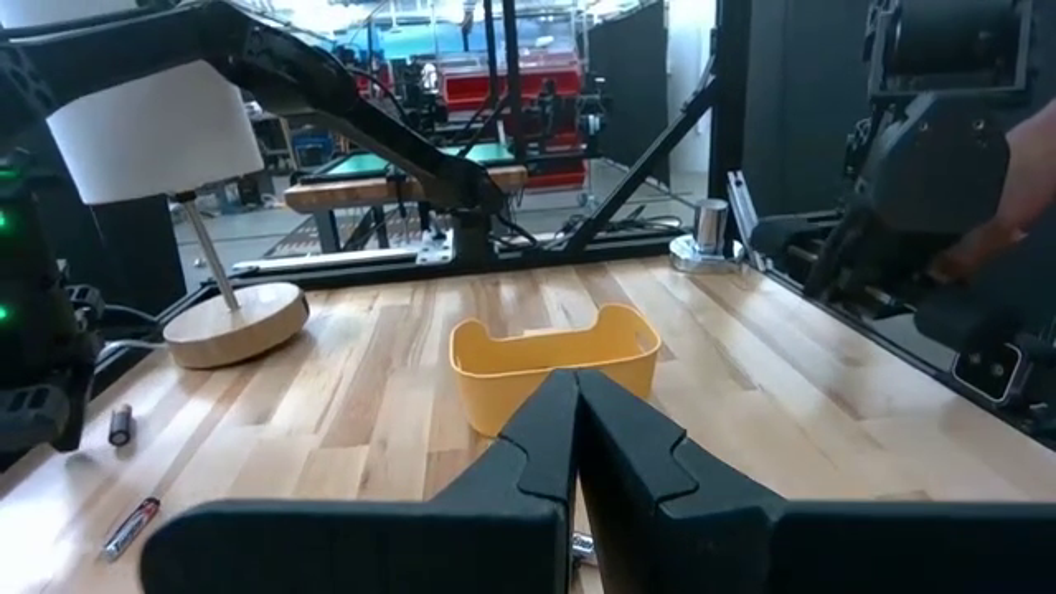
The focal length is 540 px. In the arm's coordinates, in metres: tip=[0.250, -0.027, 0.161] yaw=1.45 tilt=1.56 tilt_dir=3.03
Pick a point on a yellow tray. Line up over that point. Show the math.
Yellow tray: pixel (504, 380)
Where the gripper would land: below the image
Gap right in the image: about -0.042 m
Gap up in the image: about 0.233 m
Image right, in the arm's axes = (cos(yaw), sin(yaw)) = (cos(1.45), sin(1.45)) = (0.121, 0.993)
Image up, in the arm's axes = (-sin(yaw), cos(yaw)) = (-0.993, 0.121)
Move = gap right * image right + gap up * image up = -0.042 * (0.121, 0.993) + 0.233 * (-0.993, 0.121) = (-0.236, -0.014) m
Target = tip + move = (0.250, -0.027) + (-0.236, -0.014) = (0.014, -0.041) m
Length of the move = sqrt((-0.236)^2 + (-0.014)^2) = 0.236 m
Lined up before the move (within 0.02 m)? 0.236 >= 0.02, so no
